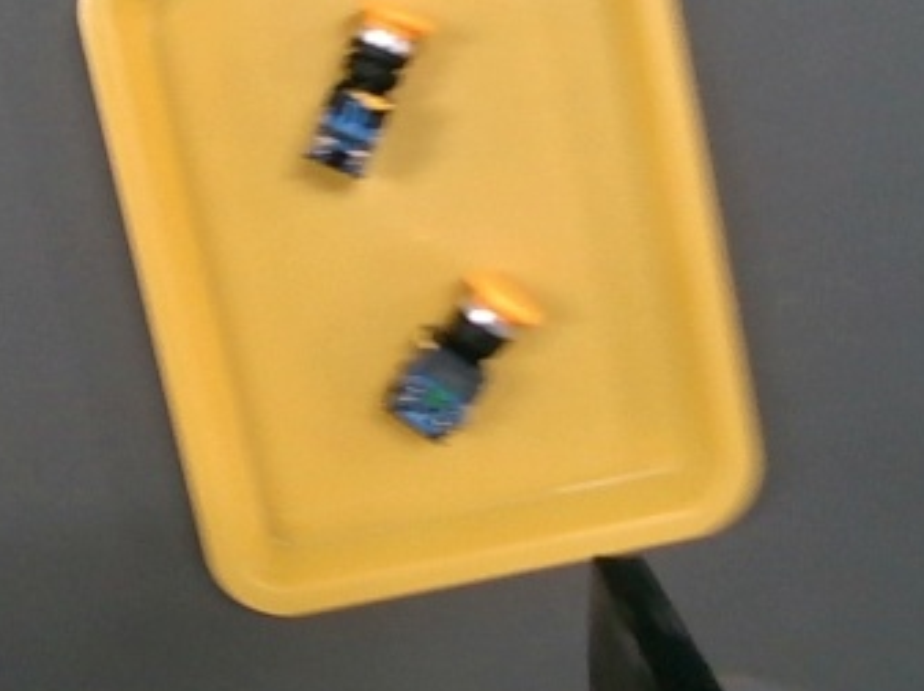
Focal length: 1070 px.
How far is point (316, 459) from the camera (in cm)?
53.5
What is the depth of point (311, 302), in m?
0.526
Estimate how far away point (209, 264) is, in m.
0.526
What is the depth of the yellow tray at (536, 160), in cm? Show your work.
Physical span ≈ 26.9 cm
Edge pixels: (144, 291), (709, 167)
Span in the image = √((709 − 144)² + (291 − 167)²) = 578 px
Depth = focal length × physical span ÷ span in the image = 1070 × 26.9 ÷ 578 = 49.8 cm
